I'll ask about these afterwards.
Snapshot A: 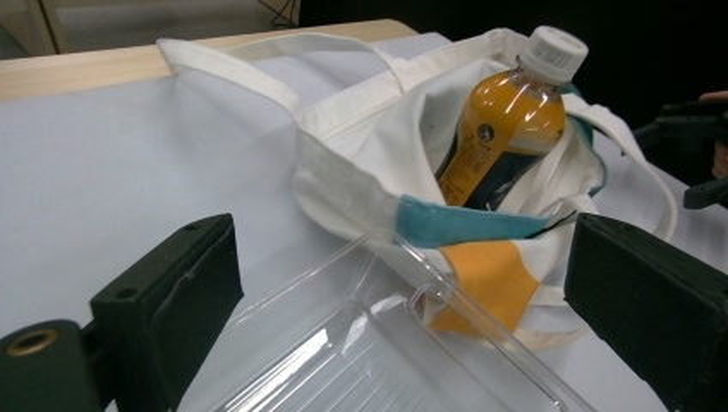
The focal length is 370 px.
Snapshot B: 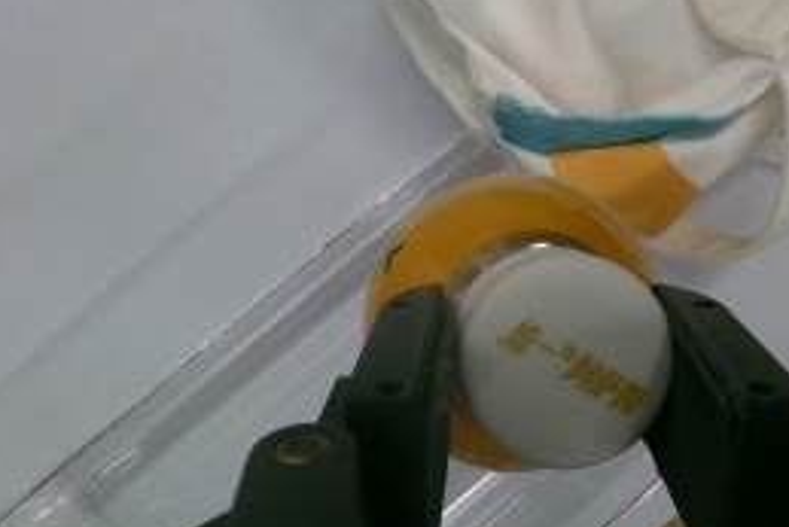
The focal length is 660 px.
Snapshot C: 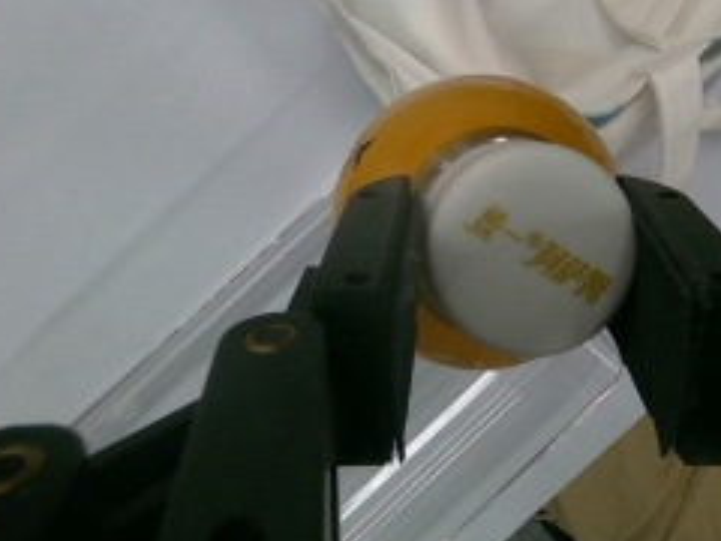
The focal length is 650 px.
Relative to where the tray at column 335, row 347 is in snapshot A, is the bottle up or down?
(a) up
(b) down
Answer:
(a)
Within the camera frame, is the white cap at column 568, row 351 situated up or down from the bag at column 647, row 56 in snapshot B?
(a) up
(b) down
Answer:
(b)
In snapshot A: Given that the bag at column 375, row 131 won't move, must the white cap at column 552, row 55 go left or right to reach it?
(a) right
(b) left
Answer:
(b)
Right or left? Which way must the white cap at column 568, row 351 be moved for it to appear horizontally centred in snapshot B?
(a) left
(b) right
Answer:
(a)
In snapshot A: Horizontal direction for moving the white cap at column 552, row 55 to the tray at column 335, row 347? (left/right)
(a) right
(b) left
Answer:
(b)
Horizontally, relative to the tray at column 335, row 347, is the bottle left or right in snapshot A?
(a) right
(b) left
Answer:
(a)
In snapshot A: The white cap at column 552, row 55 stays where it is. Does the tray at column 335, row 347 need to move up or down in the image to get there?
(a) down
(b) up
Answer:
(b)
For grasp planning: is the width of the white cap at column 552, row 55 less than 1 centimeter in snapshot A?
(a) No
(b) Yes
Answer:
(a)
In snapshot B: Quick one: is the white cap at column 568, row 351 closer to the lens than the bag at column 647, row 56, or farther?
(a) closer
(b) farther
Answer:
(a)
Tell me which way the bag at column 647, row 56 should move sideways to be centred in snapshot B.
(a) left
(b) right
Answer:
(a)
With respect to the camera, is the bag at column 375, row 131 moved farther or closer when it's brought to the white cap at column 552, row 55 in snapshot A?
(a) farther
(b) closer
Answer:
(b)
